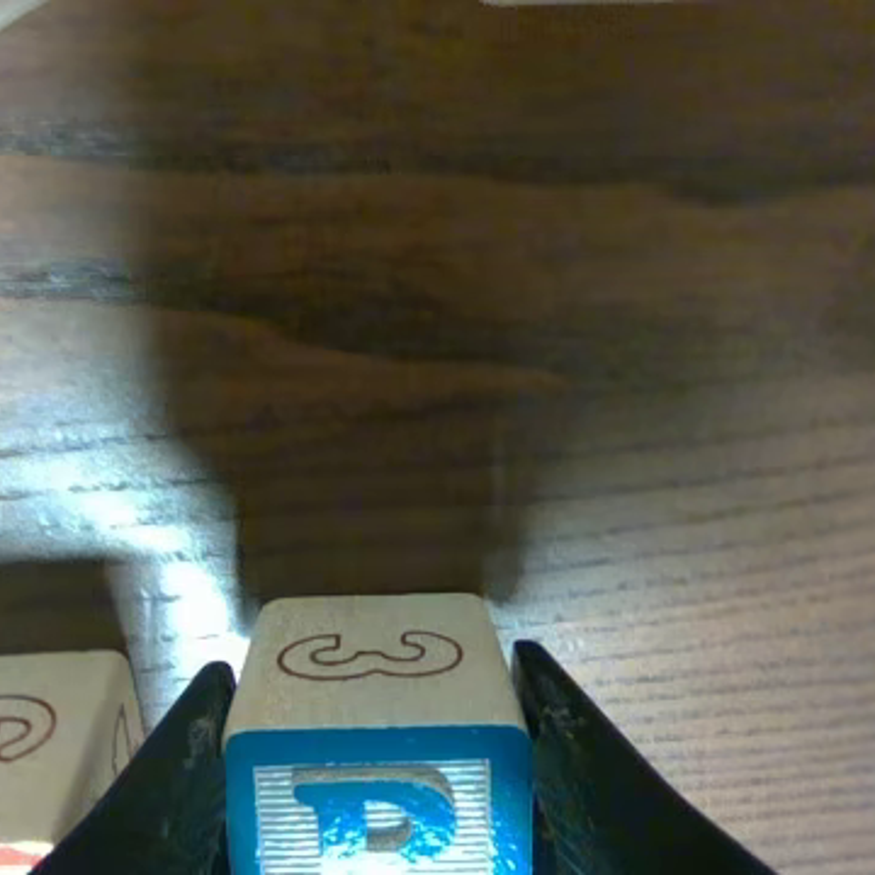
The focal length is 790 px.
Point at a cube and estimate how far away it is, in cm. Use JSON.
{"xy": [375, 742], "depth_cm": 7.5}
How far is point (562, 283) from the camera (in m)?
0.089
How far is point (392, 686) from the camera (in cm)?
8.2
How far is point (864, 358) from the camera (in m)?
0.094
